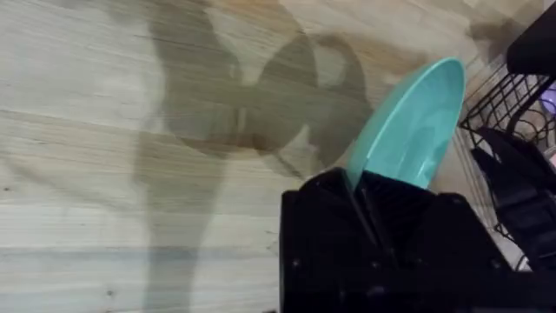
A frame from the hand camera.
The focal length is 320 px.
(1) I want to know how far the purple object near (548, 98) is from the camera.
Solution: 0.595 meters
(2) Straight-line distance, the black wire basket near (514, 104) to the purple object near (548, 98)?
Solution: 0.084 meters
